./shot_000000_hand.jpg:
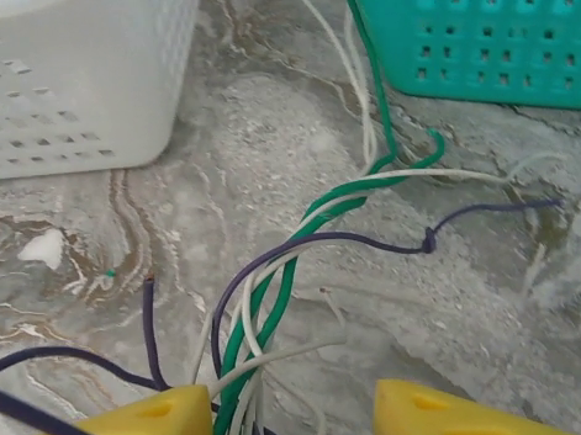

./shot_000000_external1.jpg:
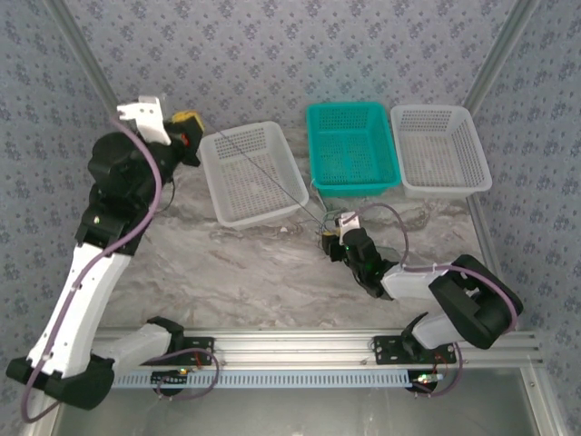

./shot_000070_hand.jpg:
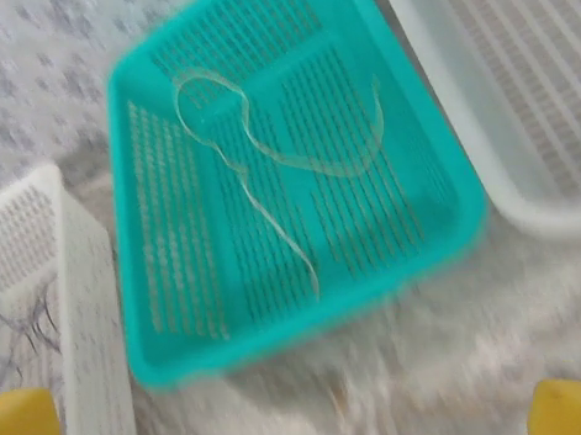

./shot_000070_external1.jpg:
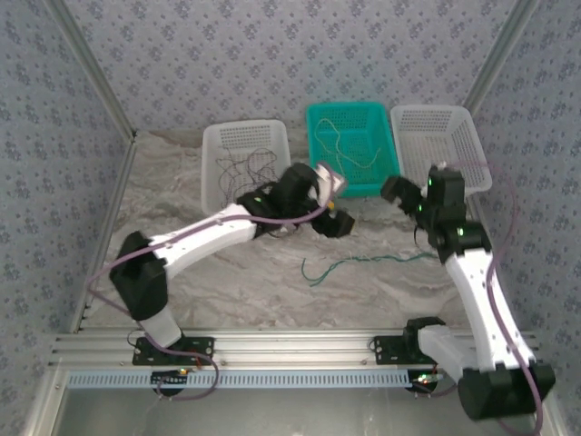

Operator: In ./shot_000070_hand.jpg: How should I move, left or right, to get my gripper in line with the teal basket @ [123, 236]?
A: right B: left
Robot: B
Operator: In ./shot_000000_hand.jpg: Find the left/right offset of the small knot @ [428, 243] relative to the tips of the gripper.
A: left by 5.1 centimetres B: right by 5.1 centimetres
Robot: B
